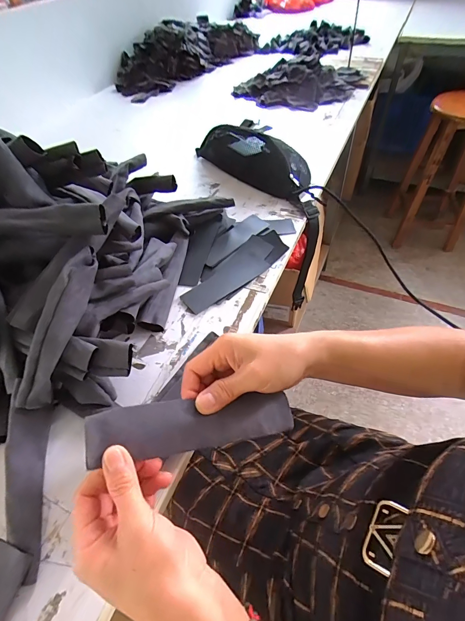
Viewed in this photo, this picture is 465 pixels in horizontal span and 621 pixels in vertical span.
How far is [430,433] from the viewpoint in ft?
3.569

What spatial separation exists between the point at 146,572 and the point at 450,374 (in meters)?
0.363

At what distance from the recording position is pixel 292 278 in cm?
100.0

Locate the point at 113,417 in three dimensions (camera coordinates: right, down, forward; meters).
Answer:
(-0.098, 0.088, 0.271)

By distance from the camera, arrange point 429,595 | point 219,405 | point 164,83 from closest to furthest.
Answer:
point 429,595
point 219,405
point 164,83

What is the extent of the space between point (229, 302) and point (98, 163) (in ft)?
0.820

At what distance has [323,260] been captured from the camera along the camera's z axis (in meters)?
1.531

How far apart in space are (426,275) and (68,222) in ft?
5.771

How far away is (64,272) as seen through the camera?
13.52 inches

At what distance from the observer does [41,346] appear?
1.111ft

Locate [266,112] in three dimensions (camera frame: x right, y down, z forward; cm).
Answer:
(10.3, -59.9, 99.7)

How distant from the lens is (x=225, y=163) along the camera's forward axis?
772 mm

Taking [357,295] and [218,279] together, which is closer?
[218,279]

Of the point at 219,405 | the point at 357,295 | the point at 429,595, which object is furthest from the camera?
the point at 357,295

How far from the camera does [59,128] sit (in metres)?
1.054

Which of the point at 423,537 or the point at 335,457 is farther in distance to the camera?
the point at 335,457

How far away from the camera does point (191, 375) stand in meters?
0.311

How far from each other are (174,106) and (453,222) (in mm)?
1419

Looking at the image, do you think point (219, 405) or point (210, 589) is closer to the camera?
point (210, 589)

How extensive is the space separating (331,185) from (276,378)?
126.0 centimetres

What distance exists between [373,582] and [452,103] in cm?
153.9

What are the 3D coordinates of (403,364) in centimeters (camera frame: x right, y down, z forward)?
(19.2, 6.1, 37.0)

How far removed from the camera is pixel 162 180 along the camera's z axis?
60.0 centimetres
